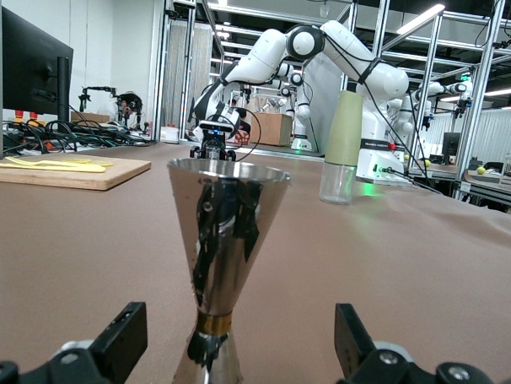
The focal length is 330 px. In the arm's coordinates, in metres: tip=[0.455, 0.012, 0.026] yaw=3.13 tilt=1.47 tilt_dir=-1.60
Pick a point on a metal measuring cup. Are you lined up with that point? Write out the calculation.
Metal measuring cup: at (223, 250)
Where the gripper would land, going straight down: (235, 379)
Error right in the image ~ -0.009 m
Error up in the image ~ -0.037 m, ignoring height (the point only appears above the landing spot because of the viewpoint)
Image right, in the arm's axes = (cos(yaw), sin(yaw)) = (cos(3.13), sin(3.13)) = (-1.000, 0.012)
Image up, in the arm's axes = (-sin(yaw), cos(yaw)) = (-0.012, -1.000)
Move = error right * image right + error up * image up = -0.009 * (-1.000, 0.012) + (-0.037) * (-0.012, -1.000) = (0.009, 0.037) m
Target = tip + move = (0.455, 0.012) + (0.009, 0.037) = (0.464, 0.049) m
Distance to move = sqrt(0.009**2 + 0.037**2) = 0.038 m
Lined up (within 0.02 m)? 0.038 >= 0.02, so no
